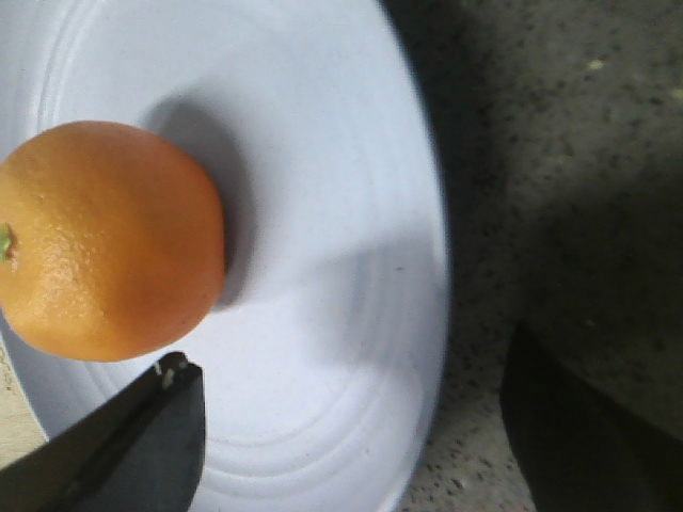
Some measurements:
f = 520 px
> Camera frame question: should the TCP go up or down to point at the plate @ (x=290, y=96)?
up
> The gripper must shift which way to line up with the orange, left or right?
left
> Teleop check — nudging the hand 5 centimetres forward, would it still be short of the plate?
yes
> The plate on the left side of the tool?
yes
> Need the vertical delta between the gripper's pointing axis and the orange in tool coordinates. (Unit: cm) A rough figure will do. Don't use digits.
up by two centimetres
